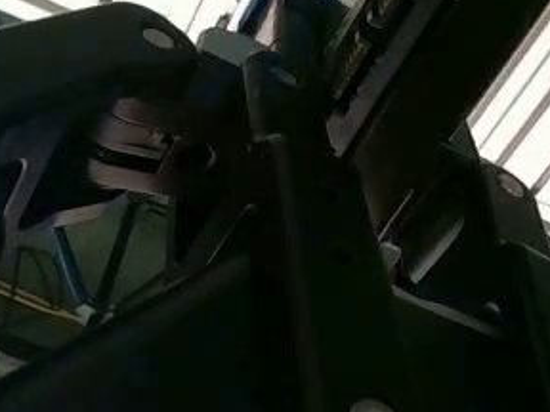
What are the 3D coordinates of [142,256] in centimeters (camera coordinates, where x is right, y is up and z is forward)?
(-29.9, -11.1, 176.4)

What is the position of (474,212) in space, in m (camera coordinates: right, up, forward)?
(0.032, -0.001, 0.120)

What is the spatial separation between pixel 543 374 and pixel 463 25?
2.02 inches

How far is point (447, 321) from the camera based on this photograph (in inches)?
3.75

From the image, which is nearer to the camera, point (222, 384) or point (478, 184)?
point (222, 384)

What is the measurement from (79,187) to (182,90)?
0.066 ft

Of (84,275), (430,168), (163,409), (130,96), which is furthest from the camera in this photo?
(84,275)

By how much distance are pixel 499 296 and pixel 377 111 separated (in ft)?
0.114

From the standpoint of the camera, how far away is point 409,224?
132mm

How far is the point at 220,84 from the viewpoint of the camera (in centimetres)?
11.6

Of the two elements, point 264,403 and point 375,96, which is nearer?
point 264,403

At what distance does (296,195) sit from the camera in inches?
3.53

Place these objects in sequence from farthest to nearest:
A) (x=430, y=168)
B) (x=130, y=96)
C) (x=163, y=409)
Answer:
1. (x=430, y=168)
2. (x=130, y=96)
3. (x=163, y=409)

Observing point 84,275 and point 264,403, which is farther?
point 84,275

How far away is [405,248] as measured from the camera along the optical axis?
0.131 meters

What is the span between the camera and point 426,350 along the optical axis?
0.089 meters

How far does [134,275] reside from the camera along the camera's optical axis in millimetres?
1802

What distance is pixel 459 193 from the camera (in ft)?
0.416

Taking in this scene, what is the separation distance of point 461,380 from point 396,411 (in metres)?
0.020

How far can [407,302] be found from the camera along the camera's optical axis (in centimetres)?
9.5

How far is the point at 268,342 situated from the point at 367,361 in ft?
0.034

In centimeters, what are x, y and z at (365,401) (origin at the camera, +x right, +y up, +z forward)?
(0.8, -1.7, 6.9)

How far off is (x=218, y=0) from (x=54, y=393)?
1.569 feet
